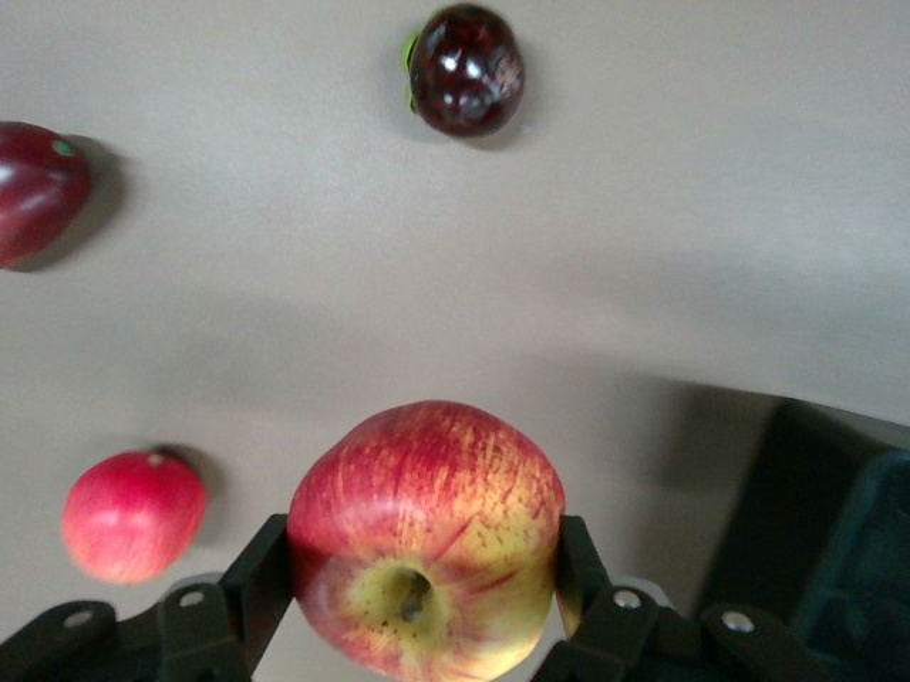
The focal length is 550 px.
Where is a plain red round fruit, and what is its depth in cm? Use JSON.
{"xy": [132, 515], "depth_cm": 32.2}
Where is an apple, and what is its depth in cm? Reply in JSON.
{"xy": [427, 537], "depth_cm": 12.1}
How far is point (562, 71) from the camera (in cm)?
30.0
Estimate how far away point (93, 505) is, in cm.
32.1
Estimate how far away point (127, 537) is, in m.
0.321
